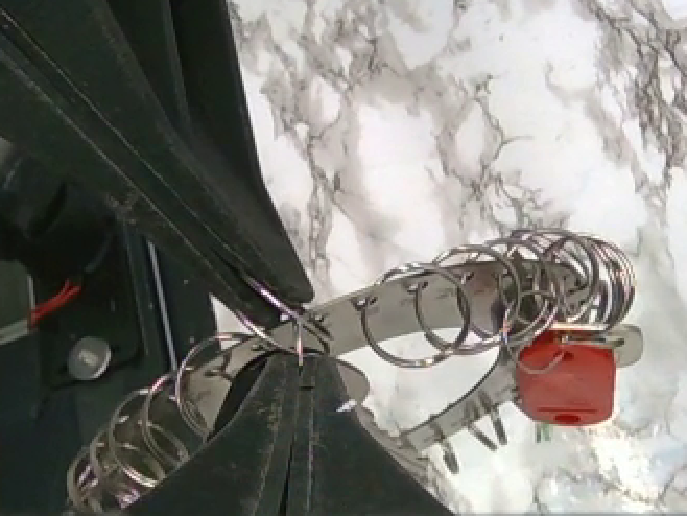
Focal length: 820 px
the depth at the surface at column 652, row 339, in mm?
about 443 mm
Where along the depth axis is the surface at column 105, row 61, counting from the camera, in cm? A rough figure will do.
about 13 cm
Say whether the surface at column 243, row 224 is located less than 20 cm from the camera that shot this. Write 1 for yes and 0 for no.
1
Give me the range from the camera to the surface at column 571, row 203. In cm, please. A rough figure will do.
about 49 cm
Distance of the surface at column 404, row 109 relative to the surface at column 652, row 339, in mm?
about 221 mm
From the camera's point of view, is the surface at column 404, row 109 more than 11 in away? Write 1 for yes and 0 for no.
1
